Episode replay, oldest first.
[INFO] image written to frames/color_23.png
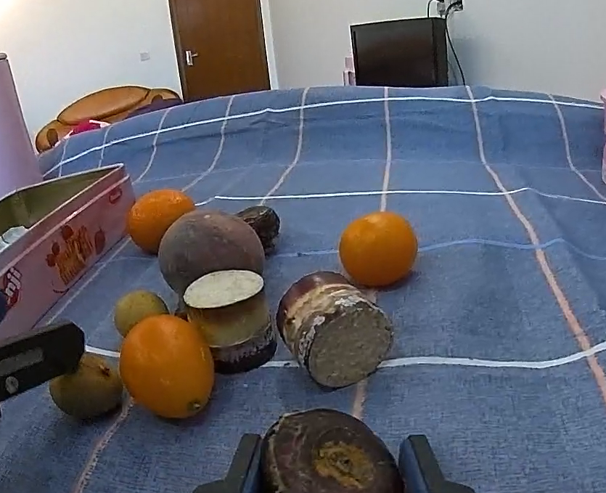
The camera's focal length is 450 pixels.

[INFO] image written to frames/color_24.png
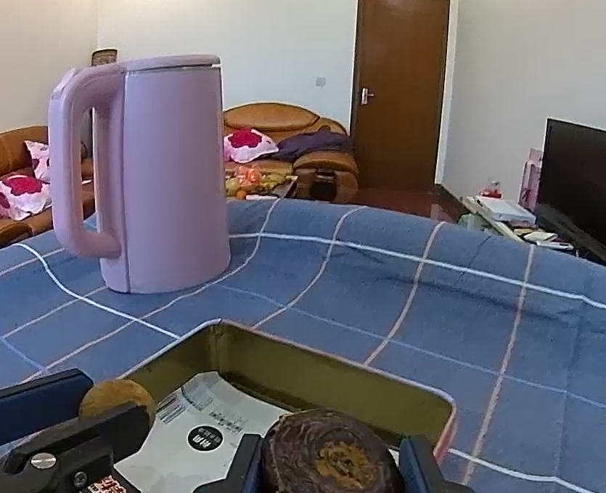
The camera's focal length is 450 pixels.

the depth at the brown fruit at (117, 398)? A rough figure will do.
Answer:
14 centimeters
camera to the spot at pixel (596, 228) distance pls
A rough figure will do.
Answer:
143 centimeters
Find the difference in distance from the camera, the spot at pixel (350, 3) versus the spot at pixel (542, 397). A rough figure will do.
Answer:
354 centimeters
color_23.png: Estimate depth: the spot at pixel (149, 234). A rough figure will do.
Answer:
27 centimeters
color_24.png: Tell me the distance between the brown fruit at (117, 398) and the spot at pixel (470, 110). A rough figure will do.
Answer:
379 centimeters
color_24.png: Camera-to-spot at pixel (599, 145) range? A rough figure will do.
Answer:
140 centimeters
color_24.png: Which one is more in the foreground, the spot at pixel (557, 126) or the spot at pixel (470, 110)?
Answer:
The spot at pixel (557, 126)
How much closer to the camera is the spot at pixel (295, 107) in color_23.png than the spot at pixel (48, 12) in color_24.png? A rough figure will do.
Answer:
266 centimeters
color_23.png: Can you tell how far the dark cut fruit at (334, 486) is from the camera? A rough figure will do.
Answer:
9 centimeters
